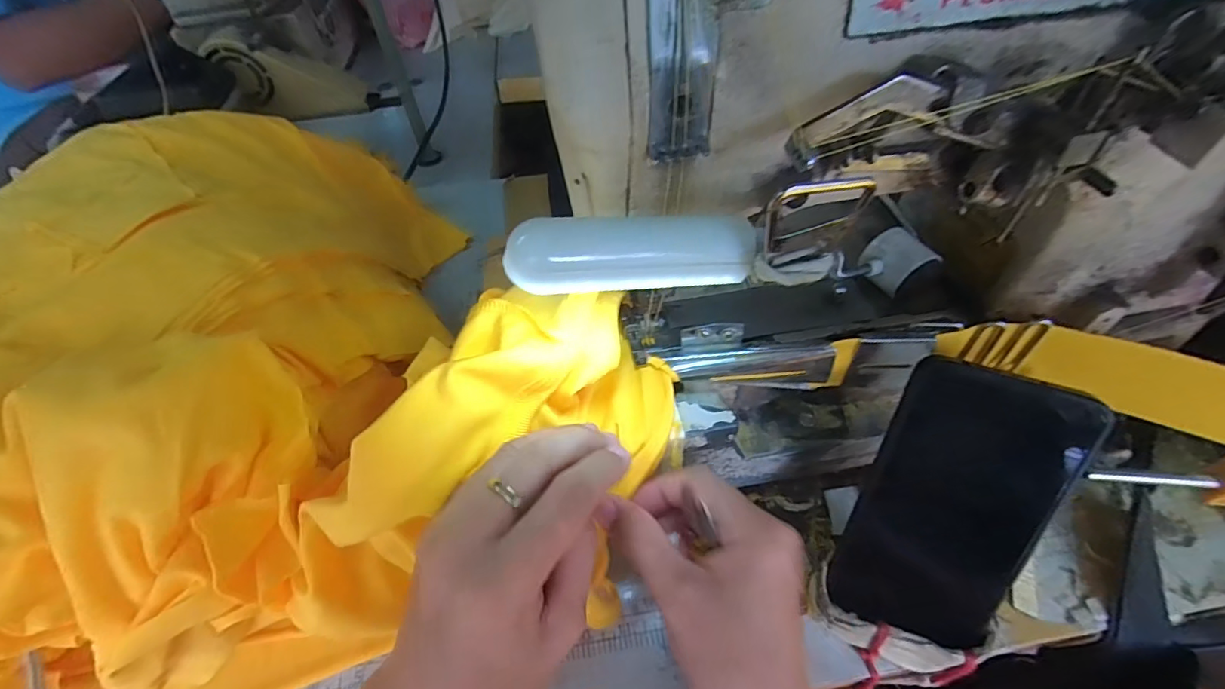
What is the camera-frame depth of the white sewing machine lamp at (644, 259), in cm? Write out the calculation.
Edge pixels: (502, 256), (755, 252)
Real size across the view ≈ 8.4 cm
Apparent size = √((755 − 502)² + (256 − 252)²) = 253 px
Focal length ≈ 520 px
Depth = focal length × real size ÷ apparent size = 520 × 8.4 ÷ 253 = 17.3 cm
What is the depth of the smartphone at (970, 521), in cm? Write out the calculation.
Edge pixels: (1021, 376), (908, 632)
Real size across the view ≈ 14.4 cm
Apparent size = √((1021 − 908)² + (632 − 376)²) = 280 px
Depth = focal length × real size ÷ apparent size = 520 × 14.4 ÷ 280 = 26.7 cm
